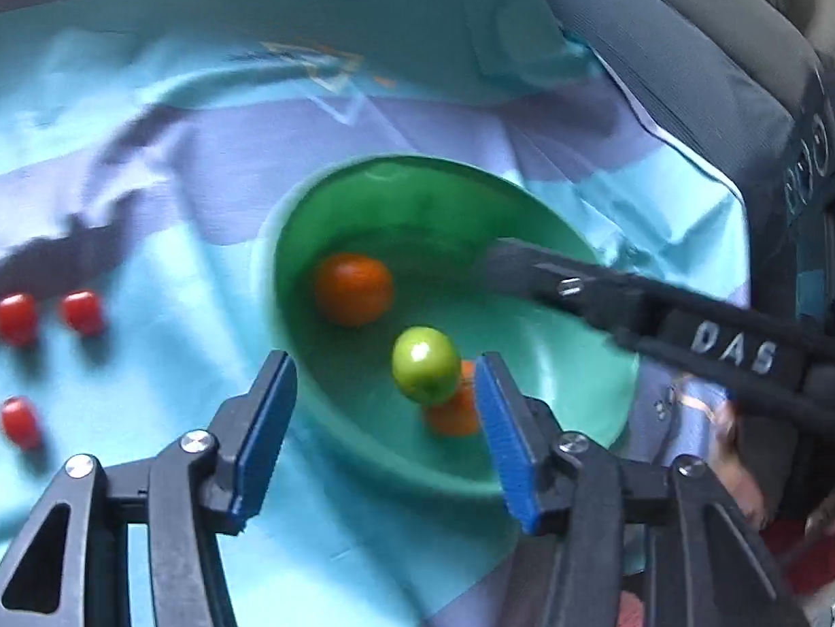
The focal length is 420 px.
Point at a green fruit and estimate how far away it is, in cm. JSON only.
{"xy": [424, 357], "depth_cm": 19.0}
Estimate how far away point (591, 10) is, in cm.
59.7
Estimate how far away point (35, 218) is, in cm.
19.8
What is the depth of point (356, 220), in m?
0.269
